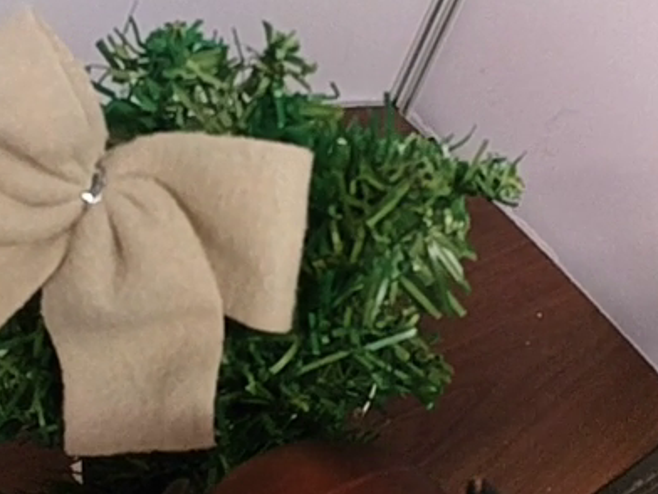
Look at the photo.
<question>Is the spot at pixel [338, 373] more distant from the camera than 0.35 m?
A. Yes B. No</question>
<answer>B</answer>
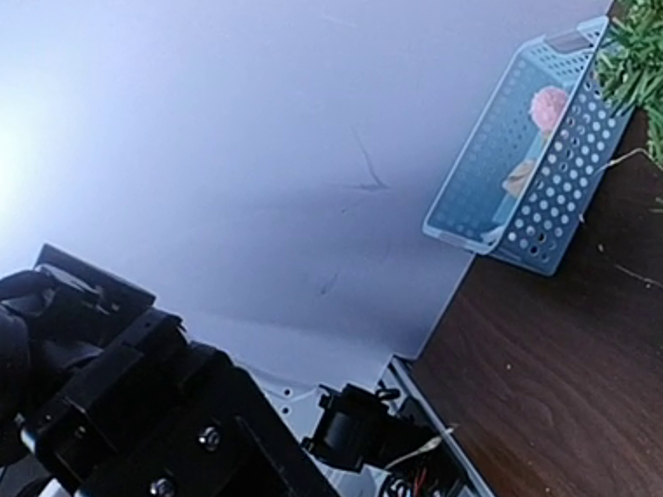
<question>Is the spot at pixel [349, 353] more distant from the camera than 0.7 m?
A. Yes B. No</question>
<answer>A</answer>
